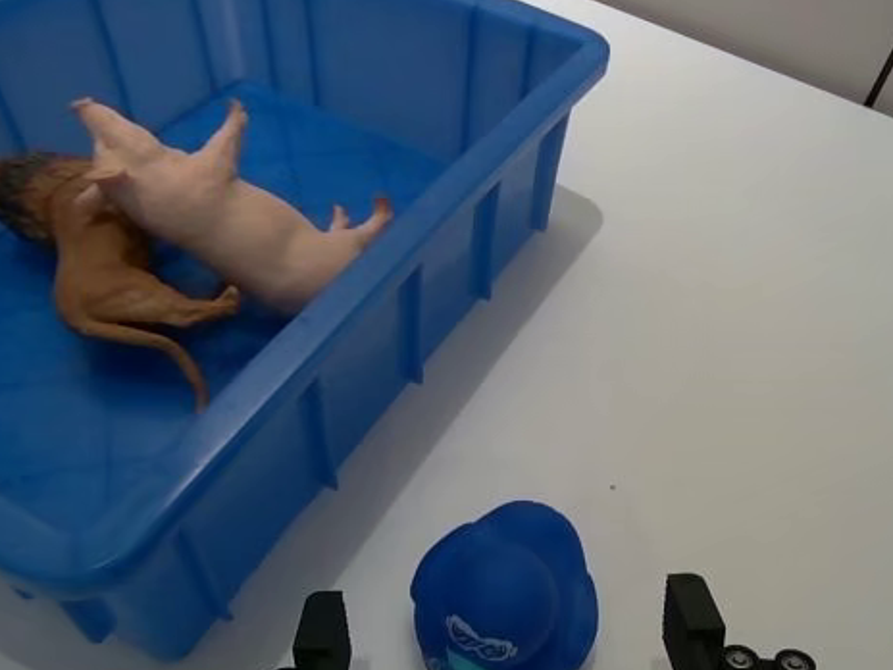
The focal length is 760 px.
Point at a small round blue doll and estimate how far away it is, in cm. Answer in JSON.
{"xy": [505, 601], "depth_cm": 16.9}
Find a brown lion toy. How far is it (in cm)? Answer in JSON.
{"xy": [93, 262], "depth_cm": 22.2}
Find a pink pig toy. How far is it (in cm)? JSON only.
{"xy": [239, 201], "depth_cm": 22.4}
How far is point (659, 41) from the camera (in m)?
0.406
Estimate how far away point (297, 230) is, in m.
0.233
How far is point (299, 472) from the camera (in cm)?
20.1
